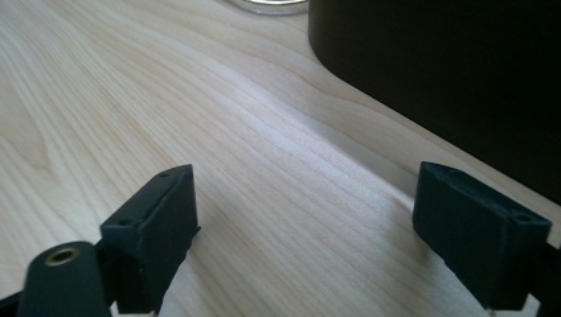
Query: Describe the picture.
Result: Two dark gripper fingers are open above a light wood-grain surface, with a large dark object with a rounded corner at the top right and part of a shiny round rim at the top edge.
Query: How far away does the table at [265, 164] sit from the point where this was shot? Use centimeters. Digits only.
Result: 11.6
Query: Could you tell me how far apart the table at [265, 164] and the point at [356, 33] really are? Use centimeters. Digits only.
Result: 6.3
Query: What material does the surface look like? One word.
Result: Wood
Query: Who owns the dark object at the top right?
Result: The photo can't show who owns it.
